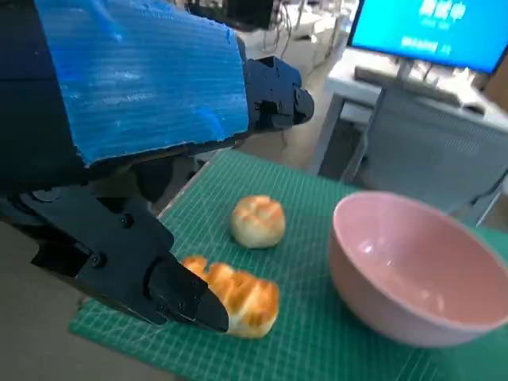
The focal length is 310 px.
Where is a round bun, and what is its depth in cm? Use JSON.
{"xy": [258, 220], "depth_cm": 39.4}
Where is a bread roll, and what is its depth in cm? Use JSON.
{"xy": [249, 298], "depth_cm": 28.3}
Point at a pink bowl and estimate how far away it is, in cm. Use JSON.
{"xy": [413, 274], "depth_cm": 40.3}
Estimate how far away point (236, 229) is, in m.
0.397
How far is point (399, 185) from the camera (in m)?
1.157
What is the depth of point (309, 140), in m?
2.385
